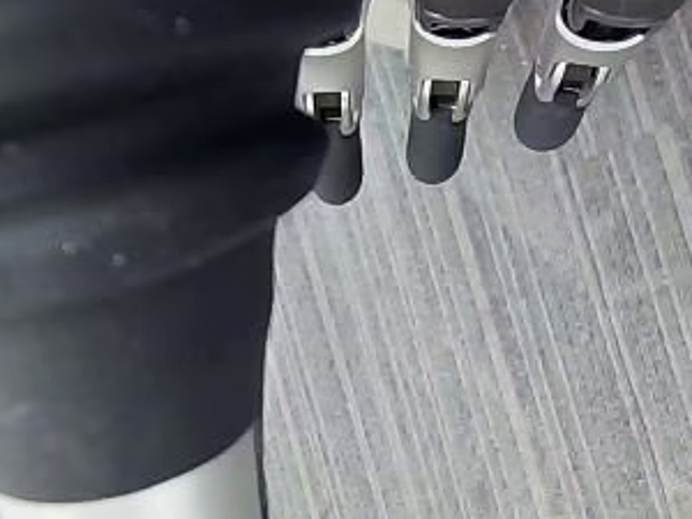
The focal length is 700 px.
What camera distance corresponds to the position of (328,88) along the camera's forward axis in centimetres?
16.7

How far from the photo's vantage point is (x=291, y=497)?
2.800 ft

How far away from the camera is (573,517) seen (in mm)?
664

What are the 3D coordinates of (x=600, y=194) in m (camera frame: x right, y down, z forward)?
(0.215, -0.054, 0.631)

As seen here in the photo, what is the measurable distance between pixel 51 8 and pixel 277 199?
2.3 centimetres

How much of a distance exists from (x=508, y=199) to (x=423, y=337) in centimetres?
16.6

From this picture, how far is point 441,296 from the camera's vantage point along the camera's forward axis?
722mm

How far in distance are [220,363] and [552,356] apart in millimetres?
640

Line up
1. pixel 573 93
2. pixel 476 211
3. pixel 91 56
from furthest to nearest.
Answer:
pixel 476 211, pixel 573 93, pixel 91 56

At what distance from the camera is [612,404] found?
0.636 meters

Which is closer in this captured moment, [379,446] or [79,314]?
[79,314]

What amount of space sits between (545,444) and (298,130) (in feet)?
2.188

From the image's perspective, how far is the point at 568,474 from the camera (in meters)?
0.662

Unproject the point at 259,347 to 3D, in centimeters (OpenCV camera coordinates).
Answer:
(-0.8, 0.8, 6.6)

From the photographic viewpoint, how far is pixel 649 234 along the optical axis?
24.10 inches

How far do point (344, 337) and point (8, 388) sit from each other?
74.1 cm

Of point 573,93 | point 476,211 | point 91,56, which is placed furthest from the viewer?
point 476,211

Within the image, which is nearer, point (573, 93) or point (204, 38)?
point (204, 38)

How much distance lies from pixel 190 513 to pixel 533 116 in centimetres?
14.7

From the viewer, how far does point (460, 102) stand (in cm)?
16.7

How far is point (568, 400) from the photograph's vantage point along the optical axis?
0.658 meters

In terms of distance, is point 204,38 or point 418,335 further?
point 418,335

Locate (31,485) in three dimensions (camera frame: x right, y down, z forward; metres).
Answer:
(-0.028, 0.020, 0.058)
